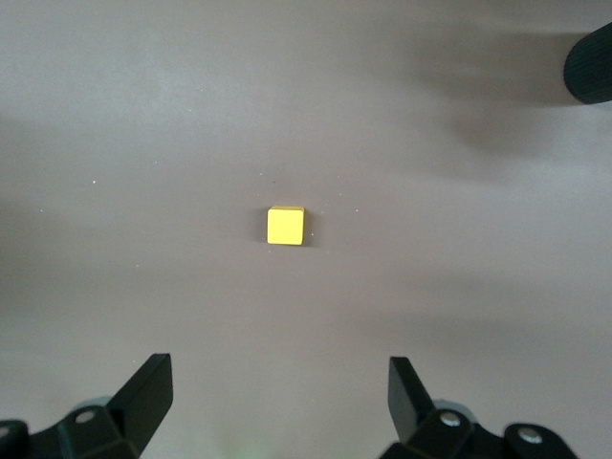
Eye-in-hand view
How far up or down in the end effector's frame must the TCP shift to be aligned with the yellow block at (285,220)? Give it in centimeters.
up by 3.3
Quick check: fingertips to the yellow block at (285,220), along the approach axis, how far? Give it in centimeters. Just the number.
36.6
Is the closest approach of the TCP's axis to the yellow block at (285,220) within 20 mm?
no
